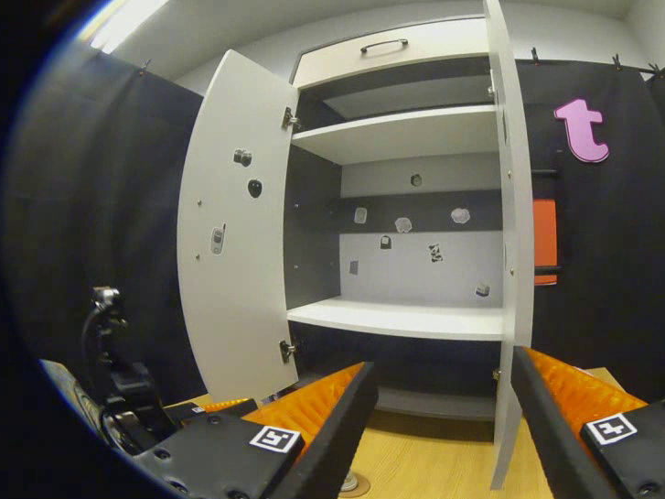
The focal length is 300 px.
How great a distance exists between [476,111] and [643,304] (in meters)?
0.950

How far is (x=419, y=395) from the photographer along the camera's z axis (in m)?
0.577

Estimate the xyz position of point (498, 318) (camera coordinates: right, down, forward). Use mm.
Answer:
(337, 172, 524)

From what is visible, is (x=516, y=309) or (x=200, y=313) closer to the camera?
(x=516, y=309)

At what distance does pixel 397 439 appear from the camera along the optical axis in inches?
21.96

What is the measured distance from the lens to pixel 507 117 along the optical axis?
221mm

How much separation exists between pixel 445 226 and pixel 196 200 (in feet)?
2.126

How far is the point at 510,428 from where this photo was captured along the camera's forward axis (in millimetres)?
223

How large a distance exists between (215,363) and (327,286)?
471mm

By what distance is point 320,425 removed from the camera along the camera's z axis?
9.6cm

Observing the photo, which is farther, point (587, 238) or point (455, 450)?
point (587, 238)

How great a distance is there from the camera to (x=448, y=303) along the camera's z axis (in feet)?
2.448

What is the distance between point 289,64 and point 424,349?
2.329 m

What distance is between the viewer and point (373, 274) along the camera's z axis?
910 millimetres

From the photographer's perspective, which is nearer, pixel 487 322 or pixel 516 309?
pixel 516 309

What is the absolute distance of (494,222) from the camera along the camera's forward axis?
0.704 m

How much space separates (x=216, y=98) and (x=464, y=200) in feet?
2.291

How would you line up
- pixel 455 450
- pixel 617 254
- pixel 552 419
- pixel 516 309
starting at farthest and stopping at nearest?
pixel 617 254, pixel 455 450, pixel 516 309, pixel 552 419

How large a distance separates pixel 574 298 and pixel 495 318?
49.4cm

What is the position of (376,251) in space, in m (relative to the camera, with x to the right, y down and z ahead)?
(0.136, 0.007, 0.901)

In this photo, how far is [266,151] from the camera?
2.055 feet

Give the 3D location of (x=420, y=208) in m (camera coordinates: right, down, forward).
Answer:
(0.256, -0.138, 0.821)

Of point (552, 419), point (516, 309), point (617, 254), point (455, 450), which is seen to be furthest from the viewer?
point (617, 254)
